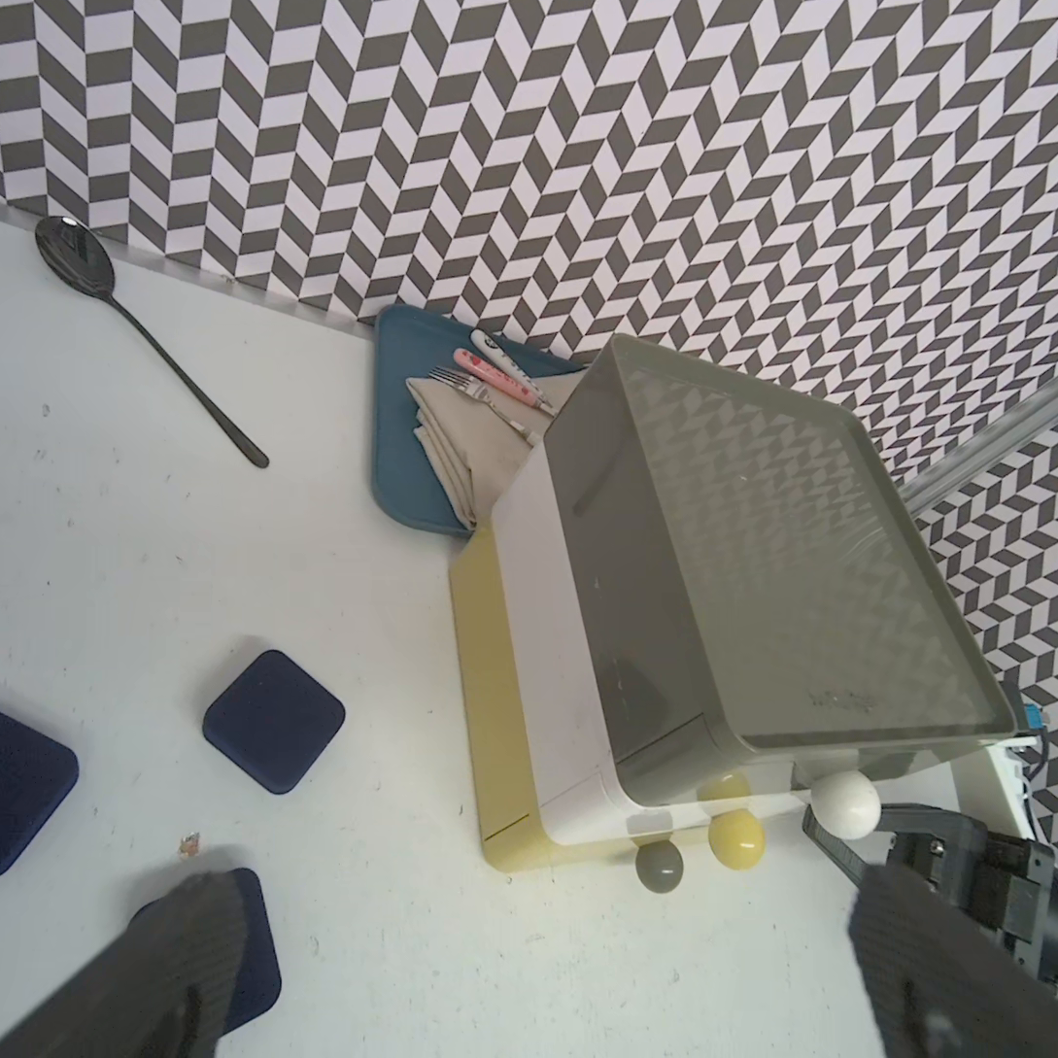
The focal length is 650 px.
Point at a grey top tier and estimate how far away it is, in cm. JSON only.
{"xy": [780, 638], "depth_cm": 28.6}
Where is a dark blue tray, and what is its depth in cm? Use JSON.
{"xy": [417, 339], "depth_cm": 56.7}
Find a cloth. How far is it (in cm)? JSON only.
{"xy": [475, 448], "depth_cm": 50.8}
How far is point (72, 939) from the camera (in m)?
0.285
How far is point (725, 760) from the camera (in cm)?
24.3
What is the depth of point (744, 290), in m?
0.617
